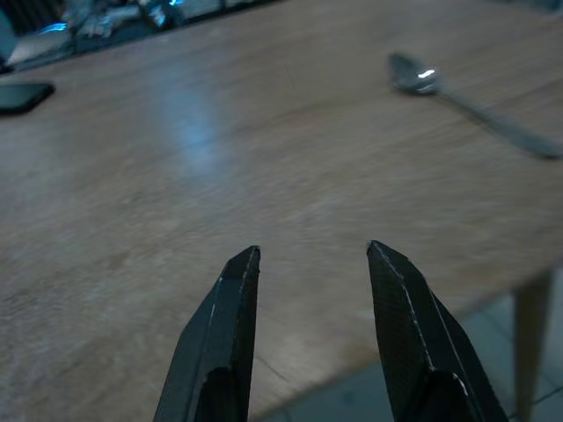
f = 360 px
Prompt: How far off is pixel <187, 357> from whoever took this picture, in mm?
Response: 69

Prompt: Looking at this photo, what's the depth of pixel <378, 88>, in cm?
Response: 31.8

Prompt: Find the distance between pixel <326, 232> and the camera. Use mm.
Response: 208

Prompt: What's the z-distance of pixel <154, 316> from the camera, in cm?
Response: 18.8

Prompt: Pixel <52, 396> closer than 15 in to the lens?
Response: Yes.

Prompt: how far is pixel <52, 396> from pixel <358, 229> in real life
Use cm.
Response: 16.9

